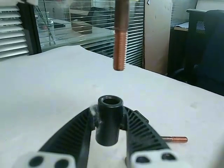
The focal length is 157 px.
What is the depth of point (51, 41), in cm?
74.0
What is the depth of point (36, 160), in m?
0.071
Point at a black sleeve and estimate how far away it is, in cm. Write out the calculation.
Pixel: (109, 123)
Endpoints: (101, 145), (113, 95)
Apparent size = √((113 - 101)² + (145 - 95)²) = 51 px
Real size ≈ 4.0 cm
Depth = focal length × real size / apparent size = 157 × 4.0 / 51 = 12.3 cm
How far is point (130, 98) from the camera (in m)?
0.383
